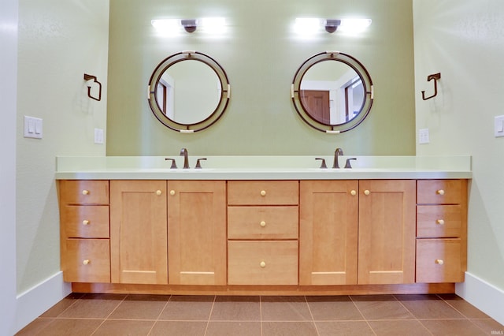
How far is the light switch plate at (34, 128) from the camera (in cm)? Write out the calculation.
Edges: (33, 116), (33, 138)
Actual size ~ 11.9 cm
Size in the image = 138 - 116 = 22 px
Focal length ~ 240 px
Depth = focal length * actual size / size in the image = 240 * 11.9 / 22 = 129.8 cm
